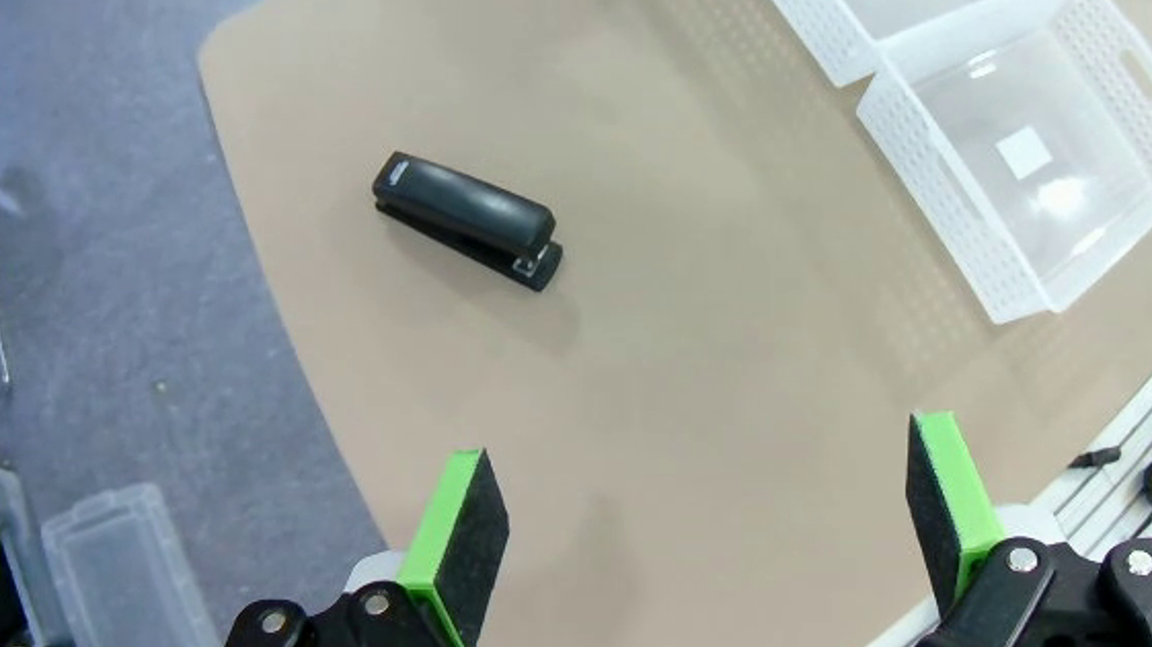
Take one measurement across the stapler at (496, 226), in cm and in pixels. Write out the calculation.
Real size ≈ 12.1 cm
Opposite edges: (383, 167), (559, 259)
Size in pixels = sqrt((559 - 383)^2 + (259 - 167)^2) = 199 px
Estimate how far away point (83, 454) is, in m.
1.13
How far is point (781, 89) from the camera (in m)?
0.54
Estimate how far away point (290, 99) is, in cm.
47.1
